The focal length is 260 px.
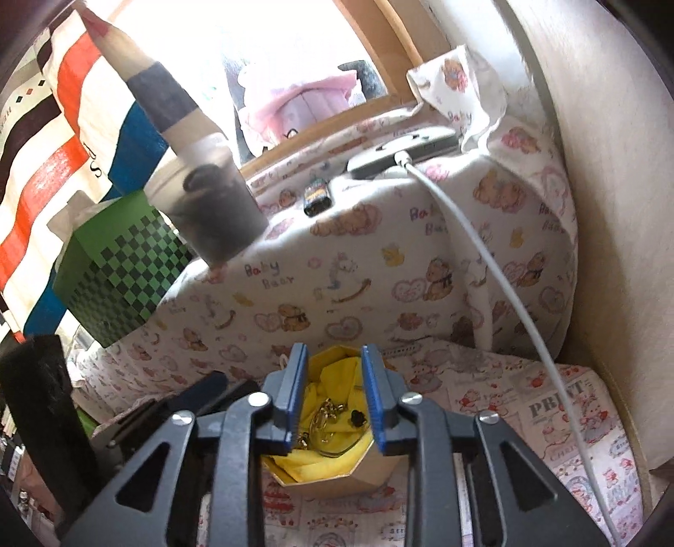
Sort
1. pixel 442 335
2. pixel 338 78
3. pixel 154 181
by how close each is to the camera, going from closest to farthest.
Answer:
pixel 154 181 → pixel 442 335 → pixel 338 78

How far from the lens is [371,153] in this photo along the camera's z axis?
0.661 ft

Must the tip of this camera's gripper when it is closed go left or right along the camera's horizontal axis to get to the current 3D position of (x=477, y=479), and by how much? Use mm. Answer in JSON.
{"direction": "right", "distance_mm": 39}

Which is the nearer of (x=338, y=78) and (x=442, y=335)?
(x=442, y=335)

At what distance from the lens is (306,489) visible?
126 mm

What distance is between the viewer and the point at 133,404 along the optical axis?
0.39 metres

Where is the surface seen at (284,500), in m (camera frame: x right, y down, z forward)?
(-0.042, 0.178, 0.153)

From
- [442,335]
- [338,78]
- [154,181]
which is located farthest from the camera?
[338,78]

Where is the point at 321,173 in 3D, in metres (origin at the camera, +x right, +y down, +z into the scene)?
(-0.015, -0.116, 0.252)

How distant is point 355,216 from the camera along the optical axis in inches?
6.65

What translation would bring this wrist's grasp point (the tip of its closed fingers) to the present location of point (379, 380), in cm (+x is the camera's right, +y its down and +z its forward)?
(1.5, -0.2, -4.1)

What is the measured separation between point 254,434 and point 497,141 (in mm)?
206

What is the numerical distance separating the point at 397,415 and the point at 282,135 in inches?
14.67

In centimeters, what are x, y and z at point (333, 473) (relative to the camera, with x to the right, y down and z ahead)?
(-0.1, 12.2, 13.3)

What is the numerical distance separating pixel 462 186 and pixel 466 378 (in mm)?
151

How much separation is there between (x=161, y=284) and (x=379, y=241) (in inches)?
9.98

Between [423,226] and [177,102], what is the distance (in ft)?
0.74

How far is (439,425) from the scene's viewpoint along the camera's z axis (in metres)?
0.06

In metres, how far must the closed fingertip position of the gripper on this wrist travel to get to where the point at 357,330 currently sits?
0.11

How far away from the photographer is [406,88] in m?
0.23

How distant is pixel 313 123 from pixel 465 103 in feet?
0.68

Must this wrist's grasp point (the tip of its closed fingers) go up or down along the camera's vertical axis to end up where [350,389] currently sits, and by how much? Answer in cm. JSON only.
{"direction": "down", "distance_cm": 4.9}

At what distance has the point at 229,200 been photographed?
200mm

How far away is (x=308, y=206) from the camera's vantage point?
19.0 centimetres

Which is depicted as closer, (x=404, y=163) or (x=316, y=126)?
(x=404, y=163)

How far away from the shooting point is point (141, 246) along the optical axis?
242mm

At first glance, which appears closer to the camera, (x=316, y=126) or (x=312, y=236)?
(x=312, y=236)
